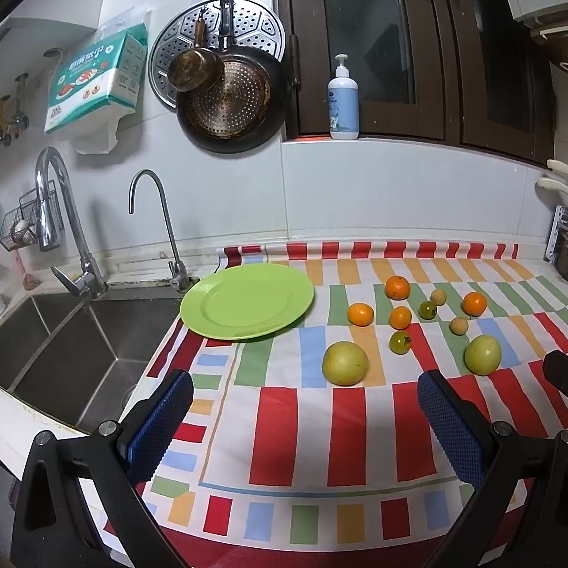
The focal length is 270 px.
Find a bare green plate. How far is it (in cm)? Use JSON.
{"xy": [248, 299], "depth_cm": 44.8}
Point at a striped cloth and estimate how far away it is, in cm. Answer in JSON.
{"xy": [352, 435], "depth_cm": 23.7}
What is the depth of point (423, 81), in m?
0.429
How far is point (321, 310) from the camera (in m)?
0.418
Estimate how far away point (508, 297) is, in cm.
41.2
